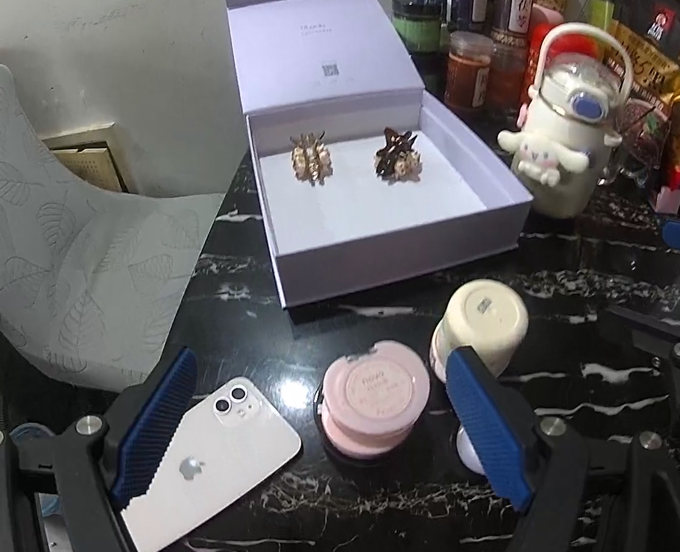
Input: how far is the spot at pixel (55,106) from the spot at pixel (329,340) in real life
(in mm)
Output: roughly 923 mm
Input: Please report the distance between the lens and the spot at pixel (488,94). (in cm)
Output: 46.9 cm, roughly.
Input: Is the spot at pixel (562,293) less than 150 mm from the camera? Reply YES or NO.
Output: NO
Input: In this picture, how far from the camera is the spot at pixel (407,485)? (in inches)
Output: Its depth is about 8.3 in.
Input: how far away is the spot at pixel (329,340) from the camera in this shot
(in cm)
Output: I'd say 27.9 cm.
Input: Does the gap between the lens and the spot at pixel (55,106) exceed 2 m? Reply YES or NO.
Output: NO
